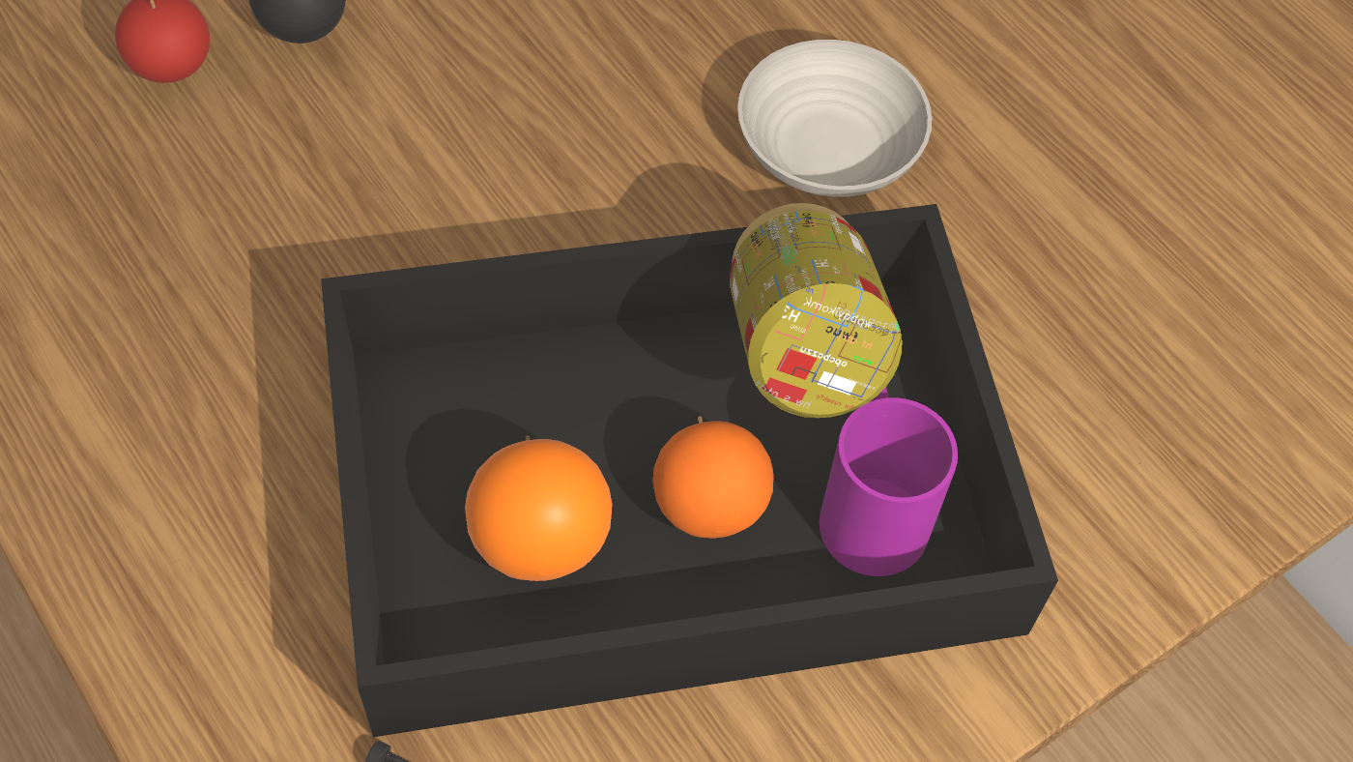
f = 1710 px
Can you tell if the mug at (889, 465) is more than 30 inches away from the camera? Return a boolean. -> true
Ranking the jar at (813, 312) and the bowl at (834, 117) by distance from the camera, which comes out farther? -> the bowl
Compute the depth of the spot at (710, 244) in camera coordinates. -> 41.0 inches
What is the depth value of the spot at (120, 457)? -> 40.7 inches
